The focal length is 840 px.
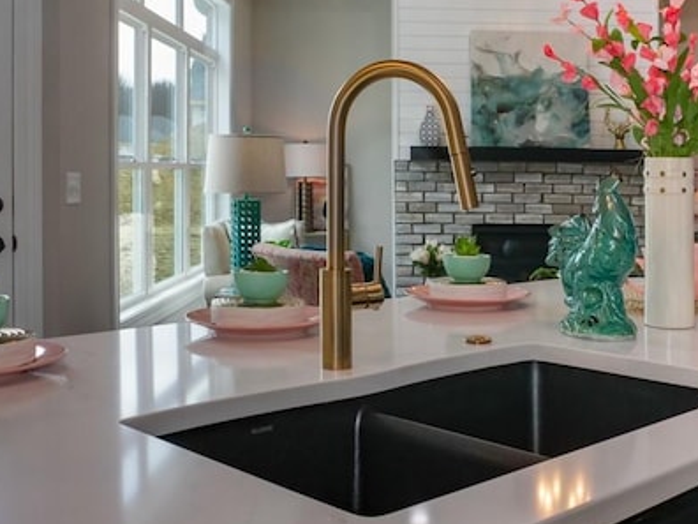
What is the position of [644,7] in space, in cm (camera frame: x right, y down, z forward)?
(225, -194, 619)

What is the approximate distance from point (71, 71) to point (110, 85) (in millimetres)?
368

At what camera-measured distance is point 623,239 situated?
1.39m

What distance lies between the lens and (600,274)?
1.41m

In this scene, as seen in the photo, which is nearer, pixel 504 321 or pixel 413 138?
pixel 504 321

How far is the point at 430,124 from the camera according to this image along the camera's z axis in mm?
6259

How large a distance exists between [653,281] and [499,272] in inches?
193

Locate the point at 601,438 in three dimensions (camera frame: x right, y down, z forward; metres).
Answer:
(0.40, 0.28, 1.31)

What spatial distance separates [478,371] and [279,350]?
318 millimetres

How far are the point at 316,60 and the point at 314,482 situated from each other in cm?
620

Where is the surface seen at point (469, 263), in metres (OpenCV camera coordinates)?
(0.27, 0.00, 1.82)

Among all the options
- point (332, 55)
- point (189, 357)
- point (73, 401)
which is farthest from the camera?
point (332, 55)

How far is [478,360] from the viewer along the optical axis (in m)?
1.32

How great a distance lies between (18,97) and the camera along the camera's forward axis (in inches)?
121

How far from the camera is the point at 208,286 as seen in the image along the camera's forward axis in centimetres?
505

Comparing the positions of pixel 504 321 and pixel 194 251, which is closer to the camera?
pixel 504 321

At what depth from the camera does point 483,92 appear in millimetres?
6225

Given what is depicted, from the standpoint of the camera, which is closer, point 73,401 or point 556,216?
point 73,401

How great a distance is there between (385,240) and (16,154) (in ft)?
13.9

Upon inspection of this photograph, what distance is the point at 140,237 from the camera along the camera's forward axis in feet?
15.4

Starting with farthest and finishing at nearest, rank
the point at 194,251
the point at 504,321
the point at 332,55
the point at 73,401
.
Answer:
1. the point at 332,55
2. the point at 194,251
3. the point at 504,321
4. the point at 73,401

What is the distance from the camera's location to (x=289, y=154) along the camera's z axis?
22.2 ft

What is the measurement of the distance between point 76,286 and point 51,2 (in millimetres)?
1091
